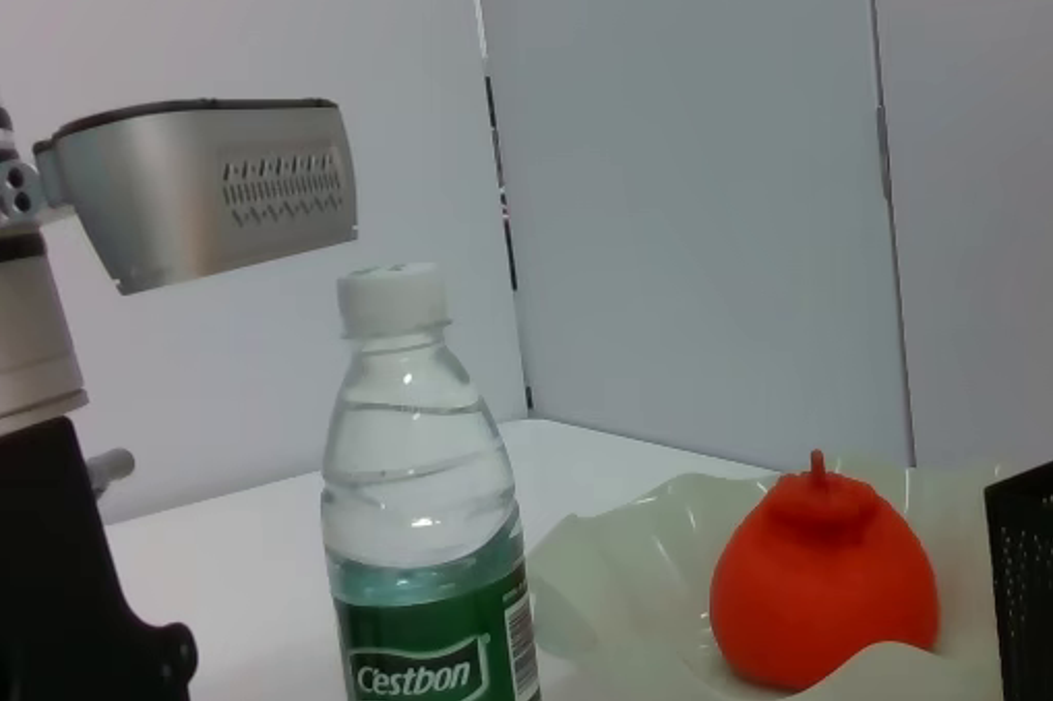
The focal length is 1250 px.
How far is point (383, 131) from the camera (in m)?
0.917
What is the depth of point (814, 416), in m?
0.730
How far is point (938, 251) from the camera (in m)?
0.634
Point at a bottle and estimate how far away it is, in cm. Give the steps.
Location: (429, 551)
Opposite edges: (322, 537), (518, 514)
Apparent size = √((518 - 322)² + (537 - 514)²) = 197 px
Real size ≈ 5.9 cm
Distance = focal length · real size / apparent size = 1250 · 5.9 / 197 = 37.4 cm
